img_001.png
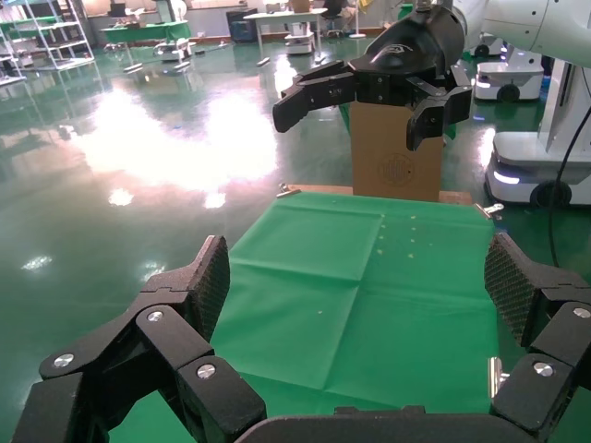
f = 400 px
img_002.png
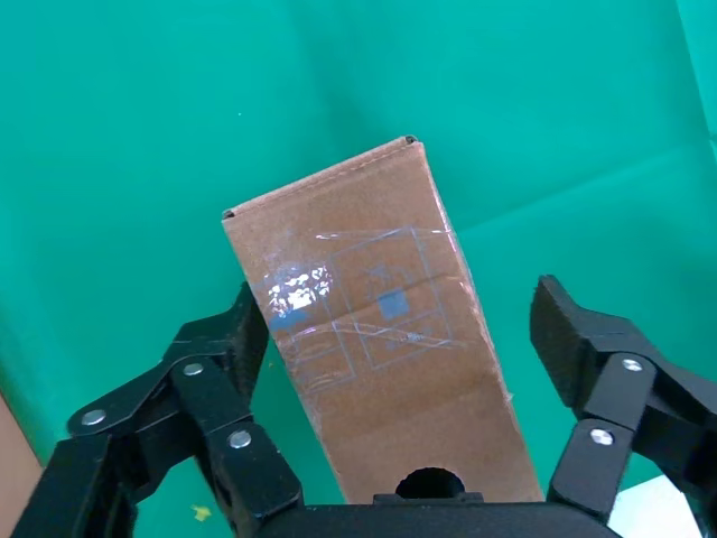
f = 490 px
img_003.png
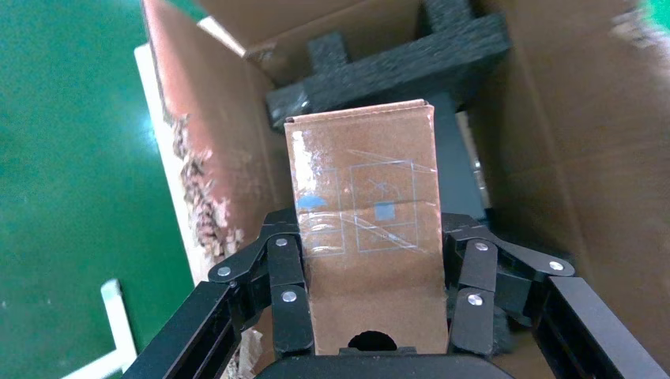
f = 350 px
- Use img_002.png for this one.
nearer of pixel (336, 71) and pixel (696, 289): pixel (336, 71)
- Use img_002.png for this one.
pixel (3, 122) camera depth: 307 millimetres
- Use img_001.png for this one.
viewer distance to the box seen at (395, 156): 1607 millimetres
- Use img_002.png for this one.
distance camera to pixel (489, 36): 322 millimetres
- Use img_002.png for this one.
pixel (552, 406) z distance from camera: 383 millimetres
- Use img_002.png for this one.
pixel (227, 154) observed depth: 324 millimetres
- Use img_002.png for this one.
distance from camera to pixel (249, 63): 312 millimetres
